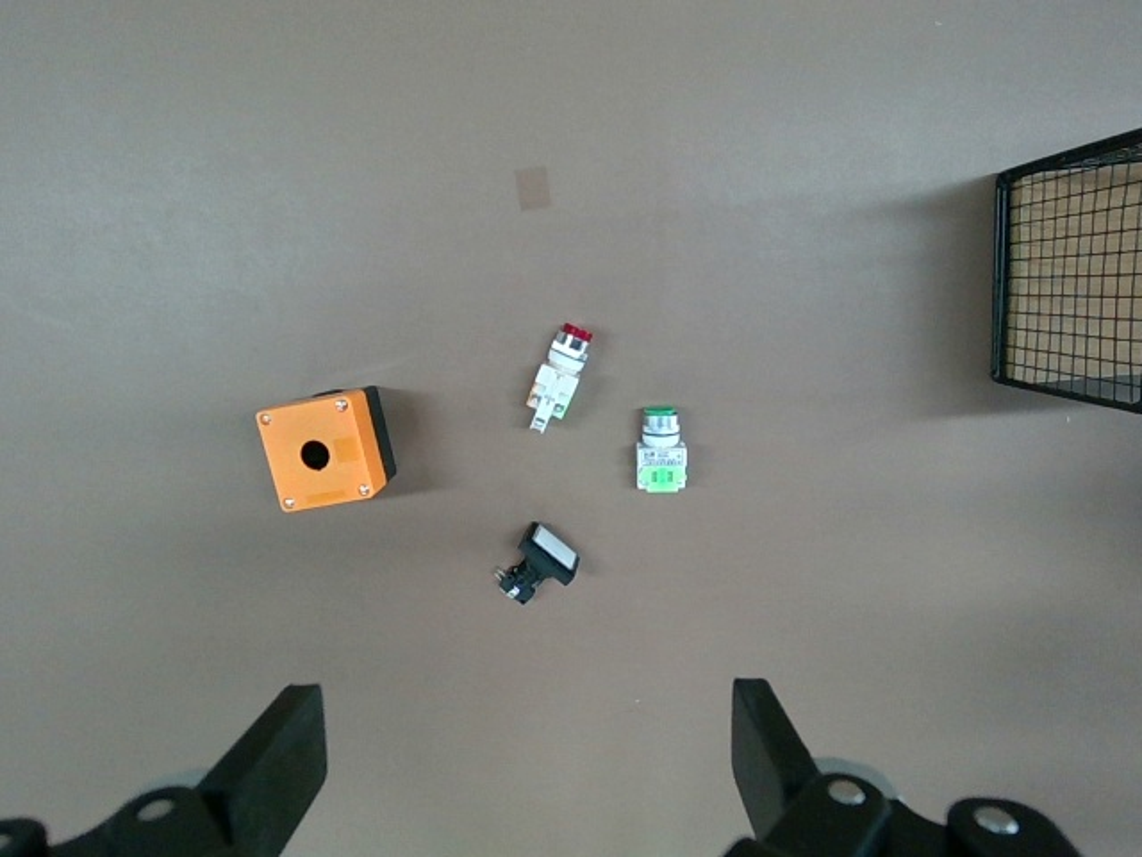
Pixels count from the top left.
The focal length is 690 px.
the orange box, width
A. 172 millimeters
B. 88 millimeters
B
